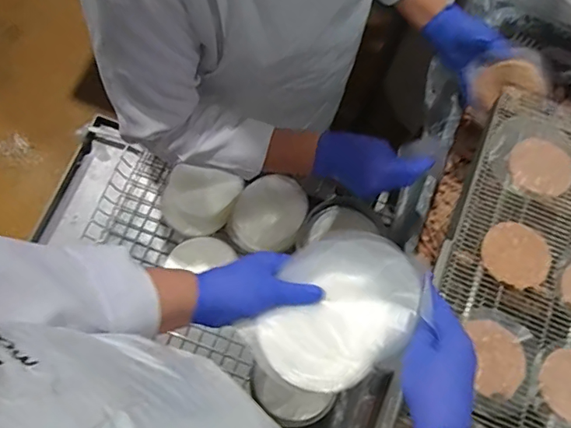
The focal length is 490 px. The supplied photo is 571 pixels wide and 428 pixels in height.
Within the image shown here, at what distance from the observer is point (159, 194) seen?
0.94 metres

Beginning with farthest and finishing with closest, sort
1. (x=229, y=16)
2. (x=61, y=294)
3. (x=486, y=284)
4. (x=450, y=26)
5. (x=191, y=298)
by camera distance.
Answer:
(x=450, y=26) > (x=486, y=284) > (x=229, y=16) > (x=191, y=298) > (x=61, y=294)

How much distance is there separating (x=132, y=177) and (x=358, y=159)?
1.636ft

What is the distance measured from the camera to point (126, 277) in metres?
0.43

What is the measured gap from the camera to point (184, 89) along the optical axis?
61.6 cm

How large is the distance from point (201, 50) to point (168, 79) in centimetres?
5.3

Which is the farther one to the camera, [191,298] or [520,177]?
[520,177]

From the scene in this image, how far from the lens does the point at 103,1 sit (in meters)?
0.49

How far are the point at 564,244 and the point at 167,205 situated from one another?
0.64 m

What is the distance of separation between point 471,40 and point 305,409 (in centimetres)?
63.6

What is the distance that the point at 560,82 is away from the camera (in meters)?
0.95

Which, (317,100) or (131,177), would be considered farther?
(131,177)

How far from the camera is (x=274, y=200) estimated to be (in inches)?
35.47

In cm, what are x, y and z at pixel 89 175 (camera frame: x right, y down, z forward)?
(-37.8, -7.4, 95.1)

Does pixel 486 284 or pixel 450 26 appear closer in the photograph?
pixel 486 284

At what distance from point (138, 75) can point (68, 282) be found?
0.930ft

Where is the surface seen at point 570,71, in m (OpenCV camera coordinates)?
(0.536, -0.267, 0.926)

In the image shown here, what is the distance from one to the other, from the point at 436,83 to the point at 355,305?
2.156ft

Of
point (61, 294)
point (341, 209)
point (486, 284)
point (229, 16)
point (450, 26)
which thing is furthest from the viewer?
point (341, 209)

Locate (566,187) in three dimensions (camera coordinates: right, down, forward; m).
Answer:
(0.385, -0.037, 0.674)

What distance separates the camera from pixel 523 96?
29.10 inches

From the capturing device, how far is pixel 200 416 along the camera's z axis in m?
0.26

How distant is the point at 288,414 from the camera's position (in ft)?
2.55
